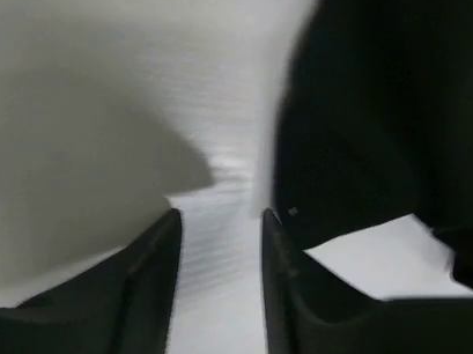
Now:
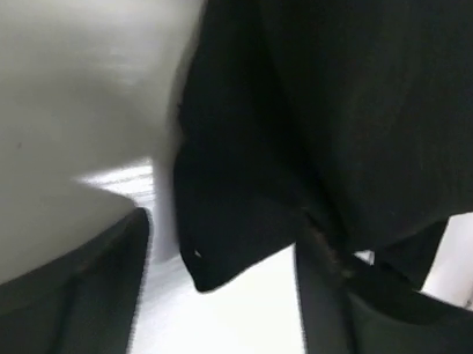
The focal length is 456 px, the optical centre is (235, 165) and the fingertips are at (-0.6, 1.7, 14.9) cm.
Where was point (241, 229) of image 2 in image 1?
[338, 192]
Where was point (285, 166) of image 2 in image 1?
[388, 133]
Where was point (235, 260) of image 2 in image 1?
[327, 226]
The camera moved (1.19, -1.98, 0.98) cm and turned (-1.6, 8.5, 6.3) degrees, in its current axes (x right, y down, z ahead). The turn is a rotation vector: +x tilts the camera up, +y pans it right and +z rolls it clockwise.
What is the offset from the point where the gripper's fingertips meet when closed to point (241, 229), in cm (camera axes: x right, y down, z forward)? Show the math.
Same point in image 1: (338, 192)
Lens distortion: small
Corrected for the turn = (338, 192) rotated by (1.6, -8.5, -6.3) degrees = (270, 171)
Disparity in y = 171 - 229 = -58 px
Pixels from centre = 171 - 165 = 6 px
Depth = (focal length * move down - pixels from centre * move ahead) / disparity = (456 * (-1.98) - 6 * 0.98) / (-58) = (-902.88 - 5.88) / (-58) = -908.76 / (-58) = 15.7 cm
Right of the camera = (x - centre x) * depth / focal length = (241 - 235) * 15.7 / 456 = 0.2 cm
Down from the camera = (y - centre y) * depth / focal length = (229 - 165) * 15.7 / 456 = 2.2 cm
From the fingertips = (right, down, depth) - fingertips = (0.2, 2.2, 15.7) - (-0.6, 1.7, 14.9) = (0.8, 0.5, 0.8) cm
Between the fingers? yes
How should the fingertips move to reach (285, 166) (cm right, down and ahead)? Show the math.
Same point in image 1: (388, 133)
Lens distortion: small
Corrected for the turn = (388, 133) rotated by (1.6, -8.5, -6.3) degrees = (311, 109)
Disparity in y = 109 - 166 = -57 px
Pixels from centre = 109 - 165 = -56 px
Depth = (focal length * move down - pixels from centre * move ahead) / disparity = (456 * (-1.98) - (-56) * 0.98) / (-57) = (-902.88 - (-54.88)) / (-57) = -848 / (-57) = 14.9 cm
Right of the camera = (x - centre x) * depth / focal length = (285 - 235) * 14.9 / 456 = 1.6 cm
Down from the camera = (y - centre y) * depth / focal length = (166 - 165) * 14.9 / 456 = 0.0 cm
From the fingertips = (right, down, depth) - fingertips = (1.6, 0.0, 14.9) - (-0.6, 1.7, 14.9) = (2.2, -1.7, 0.0) cm
Between the fingers? maybe
